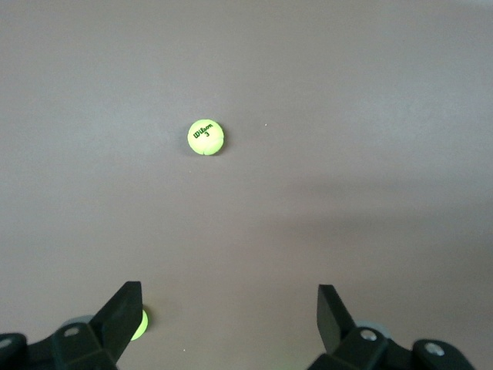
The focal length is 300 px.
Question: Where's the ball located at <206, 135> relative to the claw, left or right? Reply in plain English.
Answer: The side of the gripper that the ball located at <206, 135> is on is the left.

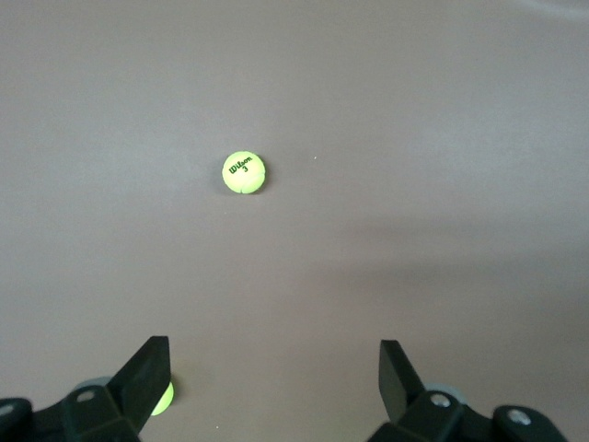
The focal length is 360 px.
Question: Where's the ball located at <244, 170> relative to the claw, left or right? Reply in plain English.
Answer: The side of the gripper that the ball located at <244, 170> is on is the left.

